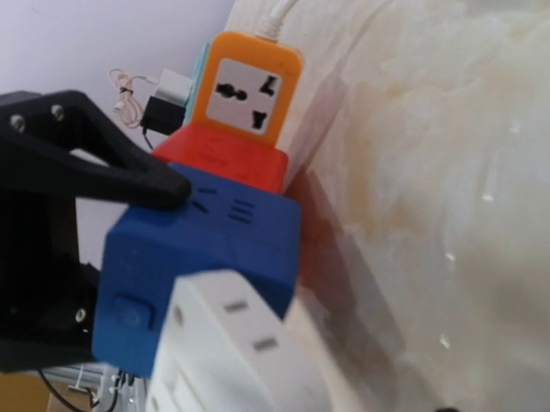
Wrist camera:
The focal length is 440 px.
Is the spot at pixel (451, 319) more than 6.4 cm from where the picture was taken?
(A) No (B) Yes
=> (B)
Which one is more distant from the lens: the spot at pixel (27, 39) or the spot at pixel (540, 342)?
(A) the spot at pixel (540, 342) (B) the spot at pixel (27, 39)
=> (B)
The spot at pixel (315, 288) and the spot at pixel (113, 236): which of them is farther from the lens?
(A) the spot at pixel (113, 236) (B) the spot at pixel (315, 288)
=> (B)
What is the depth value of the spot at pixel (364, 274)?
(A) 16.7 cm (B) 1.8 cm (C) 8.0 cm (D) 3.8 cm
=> (A)
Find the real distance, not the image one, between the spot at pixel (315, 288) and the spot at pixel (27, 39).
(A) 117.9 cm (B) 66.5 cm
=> (B)
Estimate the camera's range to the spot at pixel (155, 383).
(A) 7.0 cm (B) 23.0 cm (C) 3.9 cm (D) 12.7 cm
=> (D)
